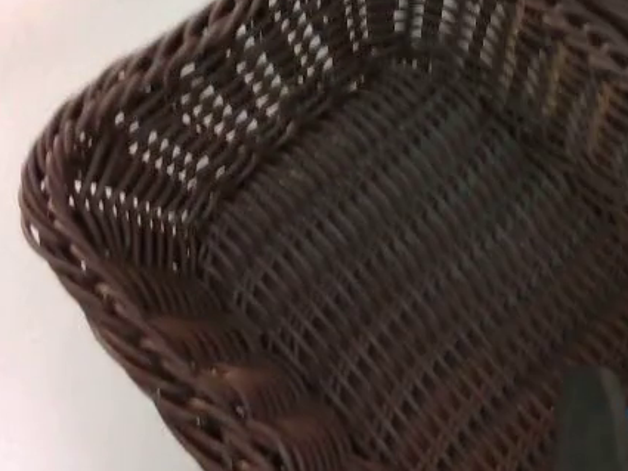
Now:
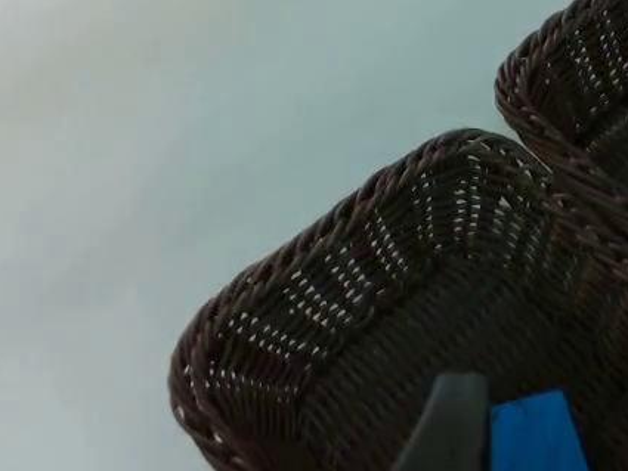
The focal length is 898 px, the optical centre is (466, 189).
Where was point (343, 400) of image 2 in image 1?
[256, 231]
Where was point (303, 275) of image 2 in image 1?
[197, 70]
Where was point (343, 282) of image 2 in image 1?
[252, 85]
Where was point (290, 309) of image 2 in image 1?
[183, 116]
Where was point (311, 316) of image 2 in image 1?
[211, 127]
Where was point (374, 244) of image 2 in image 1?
[291, 38]
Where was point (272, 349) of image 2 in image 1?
[162, 164]
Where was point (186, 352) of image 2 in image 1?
[41, 158]
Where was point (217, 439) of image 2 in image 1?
[81, 264]
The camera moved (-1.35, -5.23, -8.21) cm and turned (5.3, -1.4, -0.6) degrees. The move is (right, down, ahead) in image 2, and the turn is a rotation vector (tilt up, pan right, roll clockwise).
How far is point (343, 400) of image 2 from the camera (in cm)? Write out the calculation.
In image 1: (256, 231)
Lens distortion: small
Without the rotation = (256, 231) rotated by (-5.3, 1.4, 0.6) degrees = (276, 312)
Disparity in y = 312 − 400 = -88 px
Pixels from centre = 312 − 189 = 123 px
Depth = (focal length × move down − pixels from centre × move ahead) ÷ disparity = (898 × (-5.23) − 123 × (-8.21)) ÷ (-88) = (-4696.54 − (-1009.83)) ÷ (-88) = -3686.71 ÷ (-88) = 41.9 cm
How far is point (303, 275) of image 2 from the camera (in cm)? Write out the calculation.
In image 1: (197, 70)
Lens distortion: small
Without the rotation = (197, 70) rotated by (-5.3, 1.4, 0.6) degrees = (224, 152)
Disparity in y = 152 − 275 = -123 px
Pixels from centre = 152 − 189 = -37 px
Depth = (focal length × move down − pixels from centre × move ahead) ÷ disparity = (898 × (-5.23) − (-37) × (-8.21)) ÷ (-123) = (-4696.54 − 303.77) ÷ (-123) = -5000.31 ÷ (-123) = 40.7 cm
